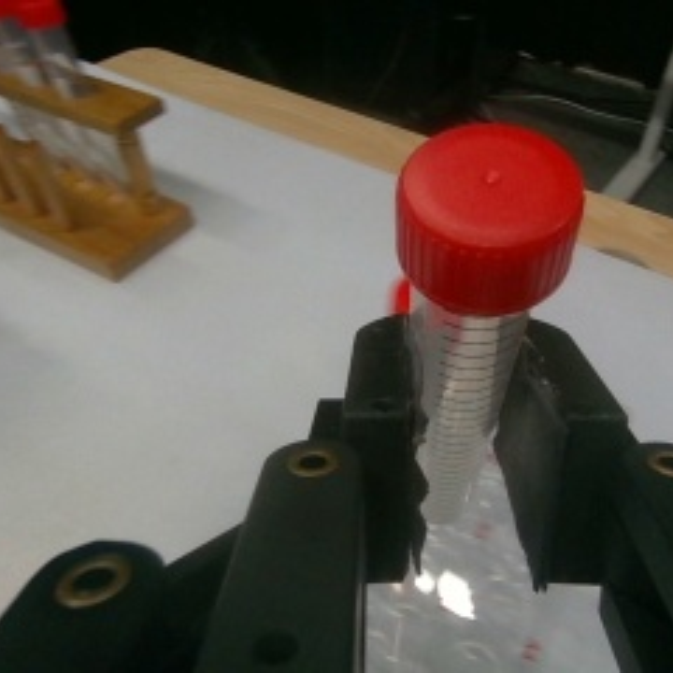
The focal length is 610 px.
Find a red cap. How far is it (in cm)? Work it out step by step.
Position in the image: (492, 183)
Edges: (490, 124), (490, 315)
Span in pixels = 315 − 124 = 191 px
Real span ≈ 2.0 cm
Depth = focal length × real span ÷ span in pixels = 610 × 2.0 ÷ 191 = 6.4 cm
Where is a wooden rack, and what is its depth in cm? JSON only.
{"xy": [99, 217], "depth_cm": 37.3}
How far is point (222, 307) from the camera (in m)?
0.343
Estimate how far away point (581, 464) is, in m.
0.074
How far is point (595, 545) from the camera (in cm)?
7.9
